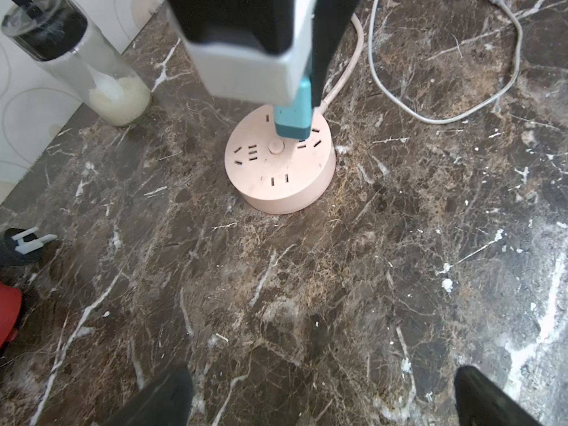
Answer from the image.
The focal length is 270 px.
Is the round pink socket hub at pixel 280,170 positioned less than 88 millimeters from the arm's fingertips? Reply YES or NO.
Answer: NO.
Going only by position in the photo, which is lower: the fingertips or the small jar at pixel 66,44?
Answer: The fingertips.
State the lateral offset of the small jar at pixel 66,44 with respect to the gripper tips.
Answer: 23.7 centimeters to the left.
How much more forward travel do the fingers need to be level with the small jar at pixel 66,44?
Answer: 23.5 centimeters.
